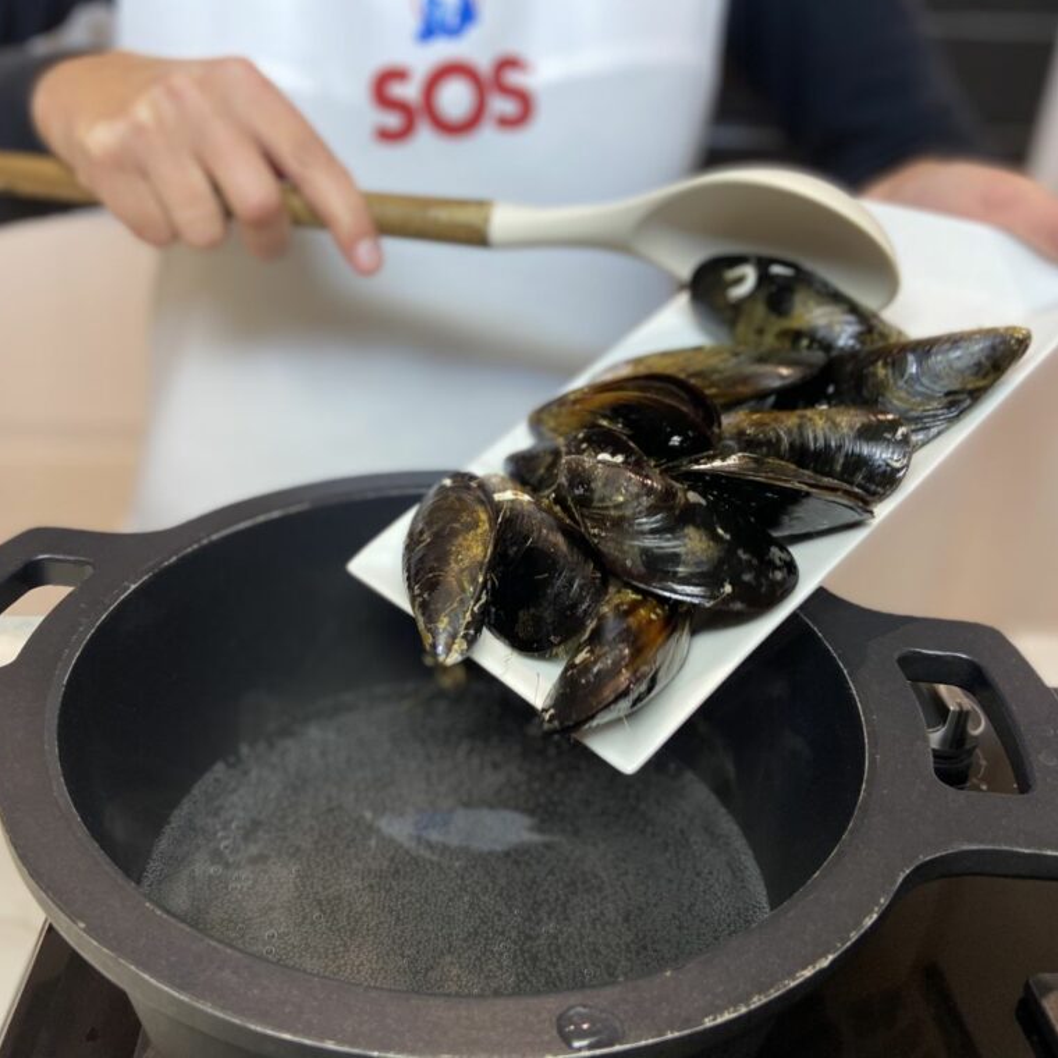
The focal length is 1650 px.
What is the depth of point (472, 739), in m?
0.52
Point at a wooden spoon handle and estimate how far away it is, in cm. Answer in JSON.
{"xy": [299, 213], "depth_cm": 56.9}
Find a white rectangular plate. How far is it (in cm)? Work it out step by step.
Position in the image: (925, 305)
Endpoints: (503, 682), (1039, 261)
Apparent size = sqrt((1039 - 503)**2 + (682 - 261)**2) = 682 px
Physical size ~ 22.1 cm
Depth = focal length * physical size / apparent size = 1650 * 22.1 / 682 = 53.5 cm
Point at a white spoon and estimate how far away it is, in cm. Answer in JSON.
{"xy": [617, 229], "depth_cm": 56.8}
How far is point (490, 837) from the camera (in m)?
0.48
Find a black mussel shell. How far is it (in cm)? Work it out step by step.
Position in the image: (674, 536)
Endpoints: (557, 482), (785, 593)
Apparent size = sqrt((785 - 557)**2 + (593 - 482)**2) = 254 px
Physical size ~ 6.8 cm
Depth = focal length * physical size / apparent size = 1650 * 6.8 / 254 = 44.2 cm
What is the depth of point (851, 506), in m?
0.45
